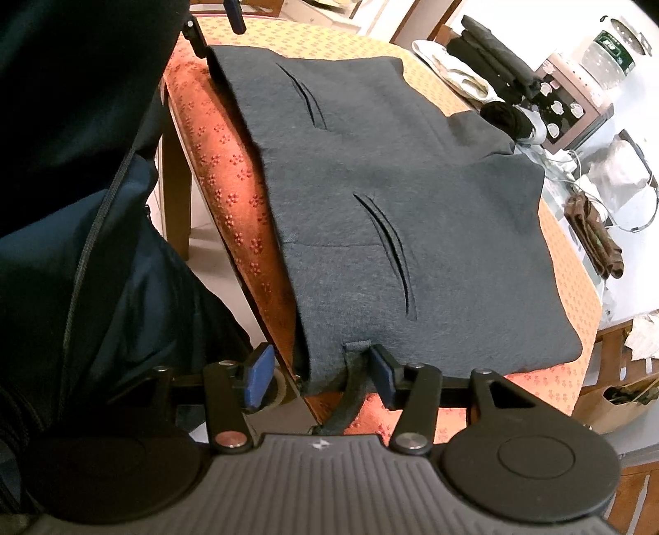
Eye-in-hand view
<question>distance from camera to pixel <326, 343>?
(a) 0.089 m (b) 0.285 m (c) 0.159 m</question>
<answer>c</answer>
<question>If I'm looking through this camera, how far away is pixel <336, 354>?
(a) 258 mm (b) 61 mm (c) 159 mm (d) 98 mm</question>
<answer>c</answer>
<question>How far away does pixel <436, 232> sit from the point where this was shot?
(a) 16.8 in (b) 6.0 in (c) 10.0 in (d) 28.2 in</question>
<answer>c</answer>
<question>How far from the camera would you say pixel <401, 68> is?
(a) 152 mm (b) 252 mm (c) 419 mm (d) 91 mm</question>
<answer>c</answer>
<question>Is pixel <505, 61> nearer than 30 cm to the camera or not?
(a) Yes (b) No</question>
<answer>b</answer>
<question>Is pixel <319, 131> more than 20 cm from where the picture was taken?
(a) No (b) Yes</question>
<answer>b</answer>
